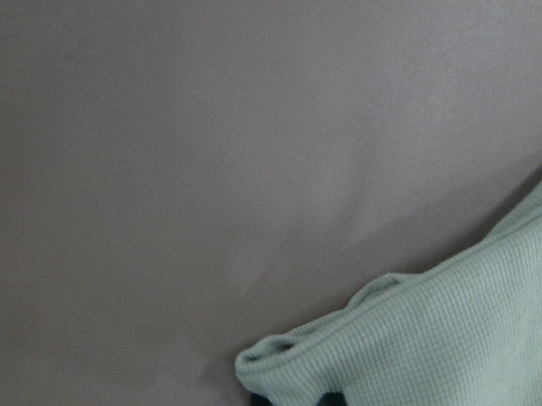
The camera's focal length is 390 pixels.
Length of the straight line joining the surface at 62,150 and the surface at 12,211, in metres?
0.030m

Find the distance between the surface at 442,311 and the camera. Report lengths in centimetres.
14.6cm

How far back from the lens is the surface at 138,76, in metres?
0.153m

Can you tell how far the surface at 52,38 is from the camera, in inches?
5.8in

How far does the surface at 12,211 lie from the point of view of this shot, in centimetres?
14.8cm

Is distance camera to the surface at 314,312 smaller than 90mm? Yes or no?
No

